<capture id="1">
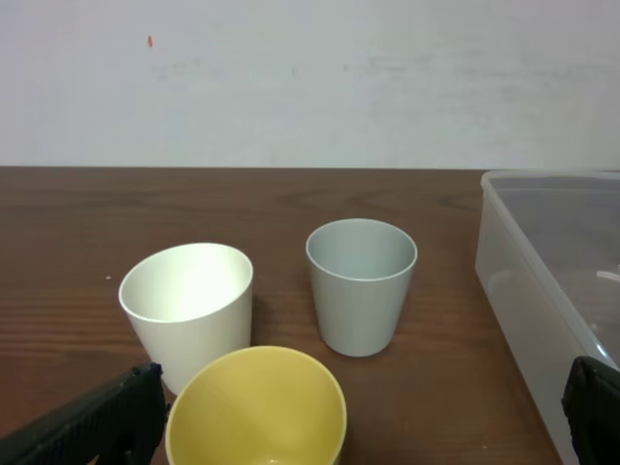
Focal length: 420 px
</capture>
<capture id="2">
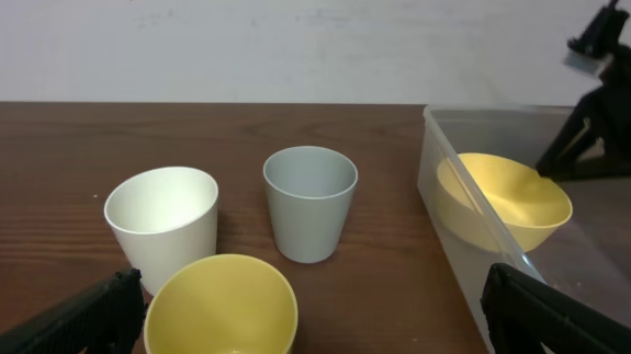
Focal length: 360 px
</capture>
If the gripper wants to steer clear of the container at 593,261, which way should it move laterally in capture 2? left
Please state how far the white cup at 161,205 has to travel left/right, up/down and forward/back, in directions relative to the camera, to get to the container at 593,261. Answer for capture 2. right by 0.386 m, down by 0.057 m and forward by 0.037 m
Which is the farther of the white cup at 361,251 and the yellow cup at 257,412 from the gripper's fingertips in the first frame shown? the white cup
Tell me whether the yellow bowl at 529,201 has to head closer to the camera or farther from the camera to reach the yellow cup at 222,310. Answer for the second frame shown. closer
